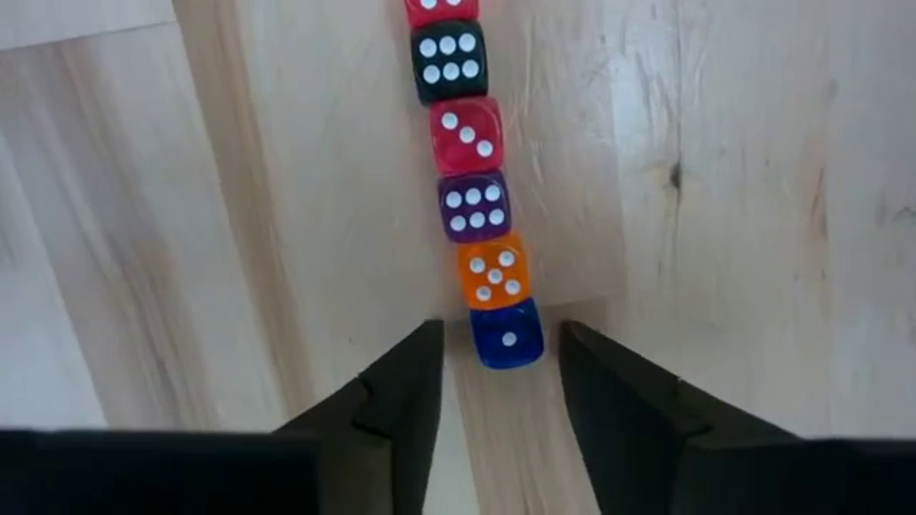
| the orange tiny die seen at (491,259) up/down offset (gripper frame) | Up by 23 mm |
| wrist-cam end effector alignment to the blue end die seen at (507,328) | Left by 1 mm / up by 8 mm |
